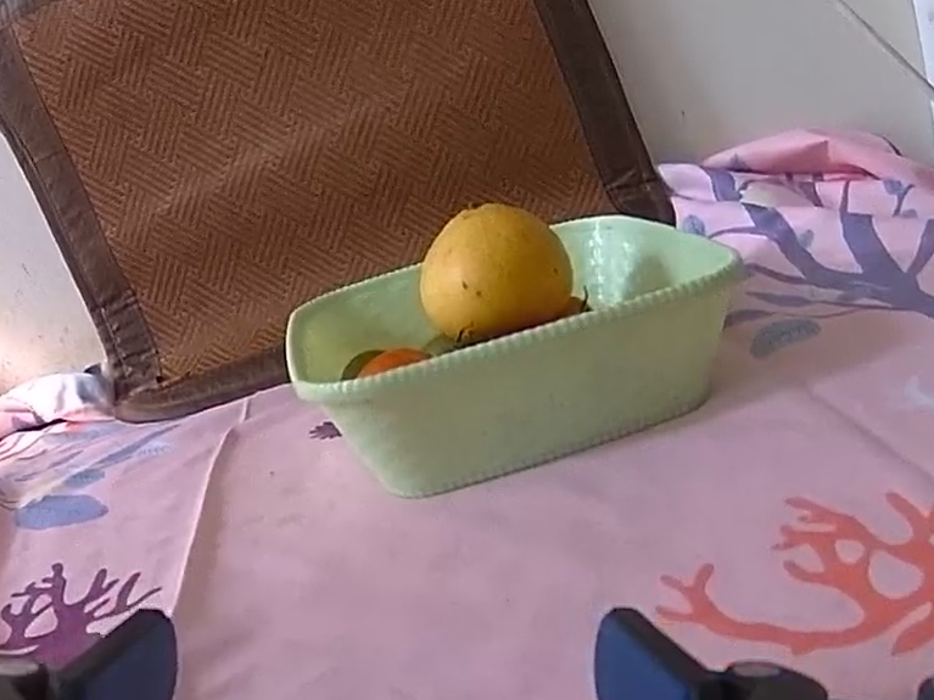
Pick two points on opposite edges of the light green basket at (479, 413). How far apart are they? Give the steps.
Physical size ≈ 14.9 cm
Edge pixels: (325, 409), (731, 291)
Size in the image = √((731 − 325)² + (409 − 291)²) = 423 px
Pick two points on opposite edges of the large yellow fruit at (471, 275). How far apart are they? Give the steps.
Physical size ≈ 6.2 cm
Edge pixels: (419, 289), (565, 251)
Size in the image = √((565 − 419)² + (289 − 251)²) = 151 px
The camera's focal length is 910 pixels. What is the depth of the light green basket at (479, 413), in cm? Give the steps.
Depth = focal length × physical size ÷ size in the image = 910 × 14.9 ÷ 423 = 32.1 cm
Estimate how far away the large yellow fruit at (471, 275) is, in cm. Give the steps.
Depth = focal length × physical size ÷ size in the image = 910 × 6.2 ÷ 151 = 37.4 cm
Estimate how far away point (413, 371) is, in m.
0.29
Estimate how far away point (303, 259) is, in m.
0.59
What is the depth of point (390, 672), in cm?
24.3
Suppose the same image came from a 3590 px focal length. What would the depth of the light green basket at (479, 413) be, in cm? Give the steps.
Depth = focal length × physical size ÷ size in the image = 3590 × 14.9 ÷ 423 = 126.5 cm
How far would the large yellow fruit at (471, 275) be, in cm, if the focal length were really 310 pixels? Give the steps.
Depth = focal length × physical size ÷ size in the image = 310 × 6.2 ÷ 151 = 12.7 cm
